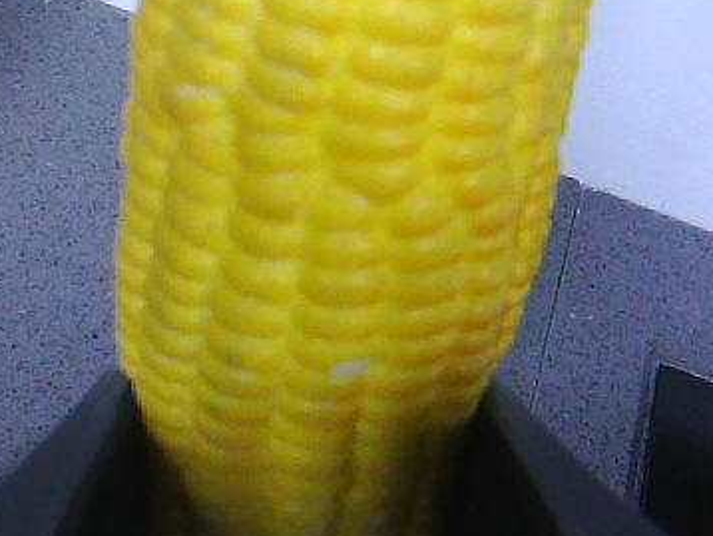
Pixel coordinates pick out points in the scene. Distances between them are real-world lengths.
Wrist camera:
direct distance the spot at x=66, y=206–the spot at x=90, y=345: 3.1 inches
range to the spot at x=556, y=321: 19.4 inches
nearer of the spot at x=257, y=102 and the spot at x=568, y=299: the spot at x=257, y=102
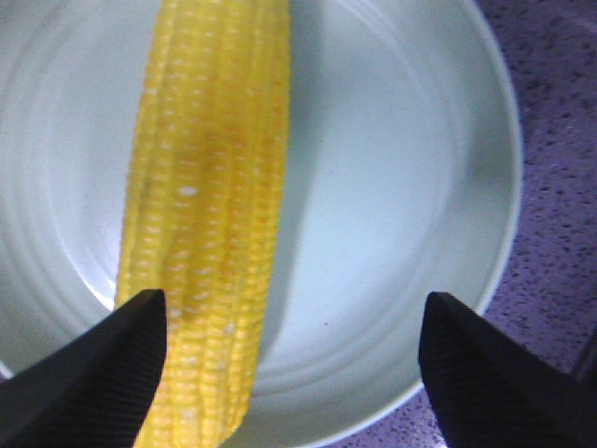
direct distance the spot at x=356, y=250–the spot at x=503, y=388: 3.9 inches
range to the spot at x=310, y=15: 6.4 inches
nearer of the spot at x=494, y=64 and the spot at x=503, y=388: the spot at x=503, y=388
